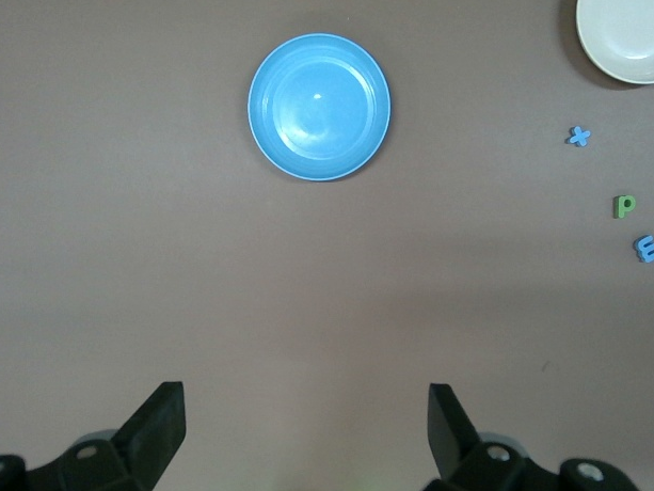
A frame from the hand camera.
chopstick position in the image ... not found
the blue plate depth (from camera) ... 0.59 meters
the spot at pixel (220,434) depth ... 0.67 meters
